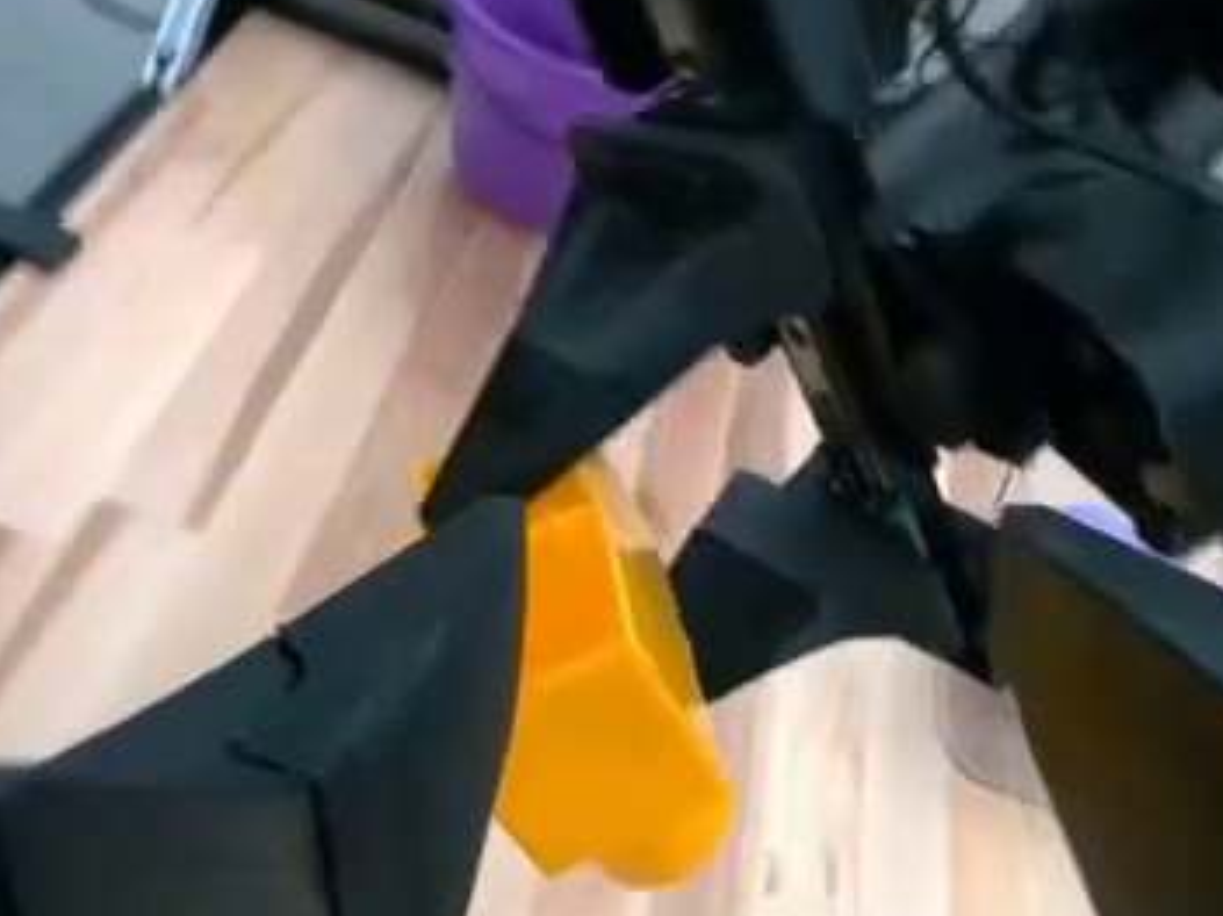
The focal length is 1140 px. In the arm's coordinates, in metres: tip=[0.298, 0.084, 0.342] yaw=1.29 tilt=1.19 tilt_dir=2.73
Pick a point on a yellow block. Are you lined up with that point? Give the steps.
Yellow block: pixel (597, 680)
Going straight down, the gripper lands at: (566, 871)
Gap right in the picture: about -0.003 m
Gap up in the picture: about 0.015 m
Picture right, in the arm's axes = (cos(yaw), sin(yaw)) = (cos(1.29), sin(1.29)) = (0.277, 0.961)
Picture up, in the arm's axes = (-sin(yaw), cos(yaw)) = (-0.961, 0.277)
Move = gap right * picture right + gap up * picture up = -0.003 * (0.277, 0.961) + 0.015 * (-0.961, 0.277) = (-0.015, 0.001) m
Goal = tip + move = (0.298, 0.084) + (-0.015, 0.001) = (0.283, 0.085) m
Length of the move = sqrt((-0.015)^2 + 0.001^2) = 0.015 m
Lined up (within 0.02 m)? 0.015 < 0.02, so yes
